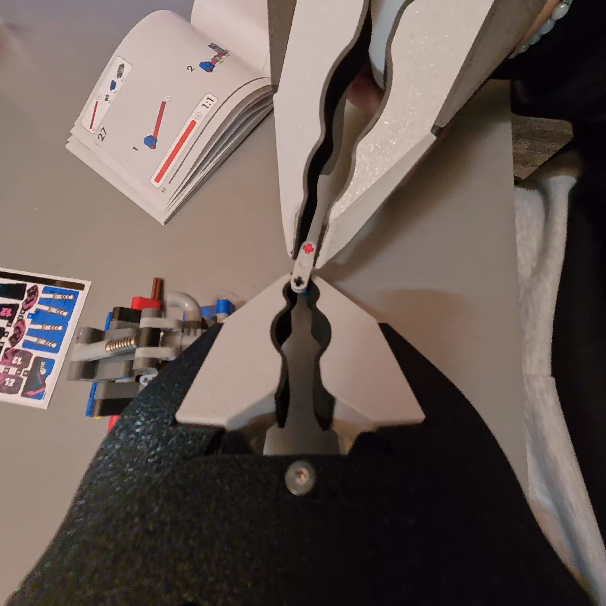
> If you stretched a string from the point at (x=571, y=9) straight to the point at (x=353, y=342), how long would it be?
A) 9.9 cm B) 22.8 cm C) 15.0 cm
B)
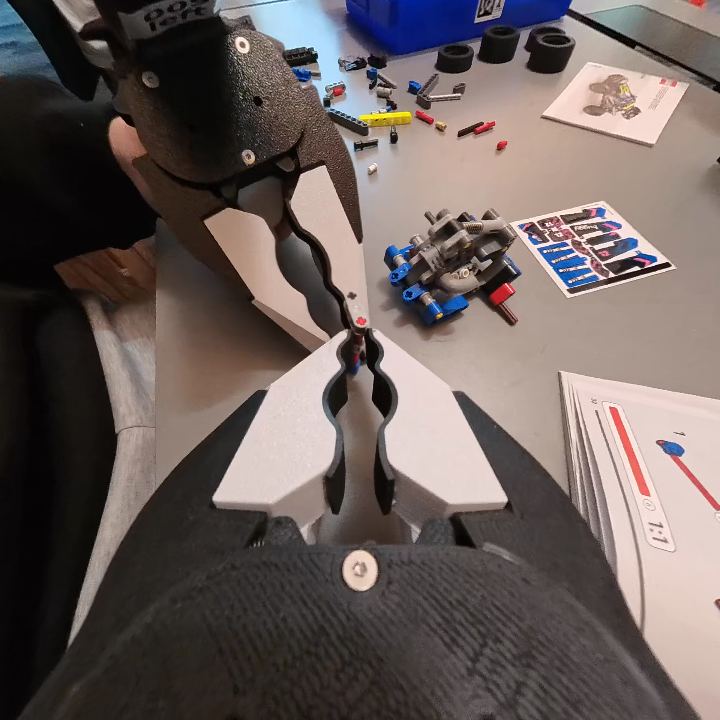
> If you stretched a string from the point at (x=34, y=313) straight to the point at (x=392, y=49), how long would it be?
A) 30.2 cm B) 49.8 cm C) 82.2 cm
B)
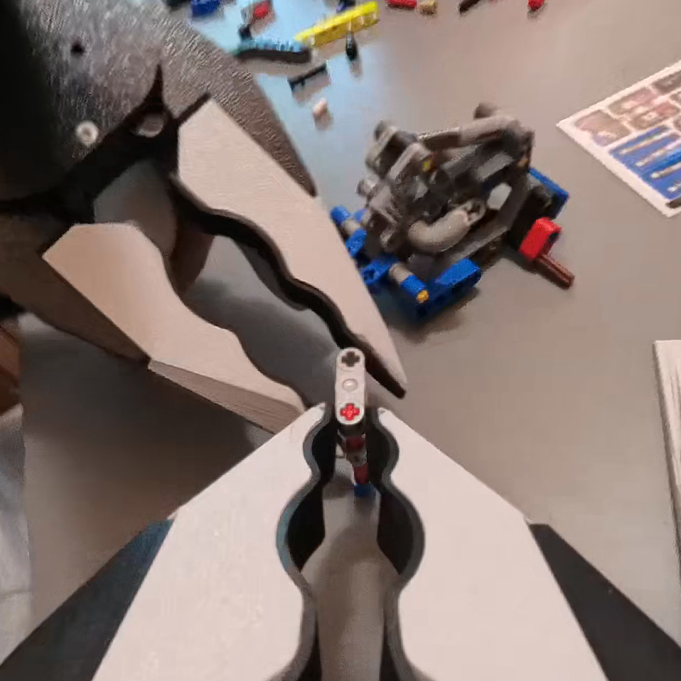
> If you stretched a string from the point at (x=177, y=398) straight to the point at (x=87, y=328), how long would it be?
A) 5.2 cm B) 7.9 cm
B)
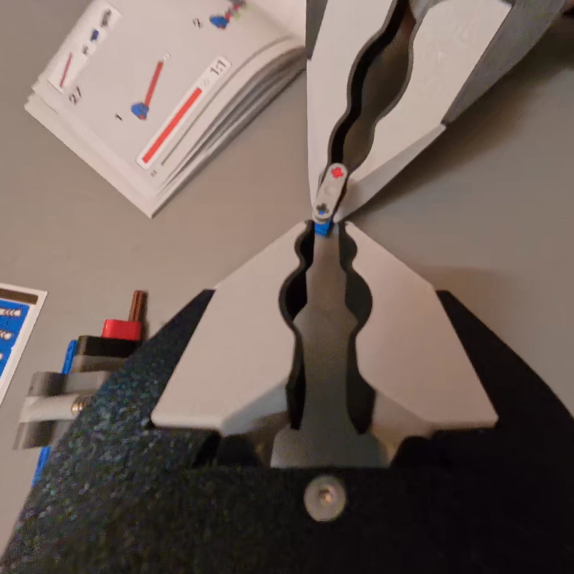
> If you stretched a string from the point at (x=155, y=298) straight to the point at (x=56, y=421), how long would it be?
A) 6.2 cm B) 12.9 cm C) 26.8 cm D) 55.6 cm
A)
